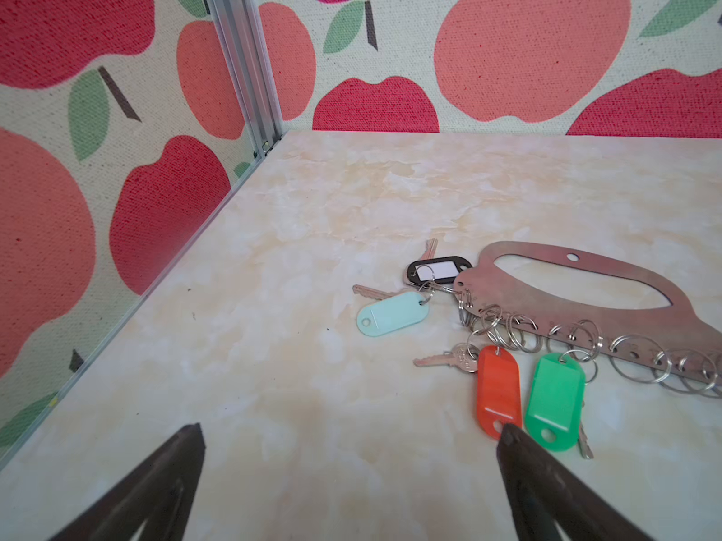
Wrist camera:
Relative to the camera, point (565, 506) sits at a depth of sixty-nine millimetres.
Relative to the camera, point (389, 447) sits at a depth of one hundred fifty-five millimetres.
Relative to the camera, point (312, 201) sits at a depth of three hundred two millimetres.
Relative to the camera, point (697, 348) sits at a depth of one hundred seventy-eight millimetres.
Relative to the camera, point (641, 78) sits at a depth of three hundred thirty-five millimetres.
